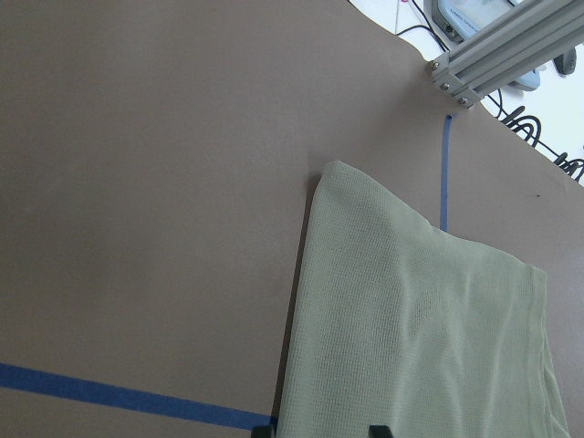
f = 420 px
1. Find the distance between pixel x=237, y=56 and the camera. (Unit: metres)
0.335 metres
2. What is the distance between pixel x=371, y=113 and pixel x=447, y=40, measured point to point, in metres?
0.456 metres
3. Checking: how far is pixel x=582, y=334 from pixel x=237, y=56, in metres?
0.517 metres
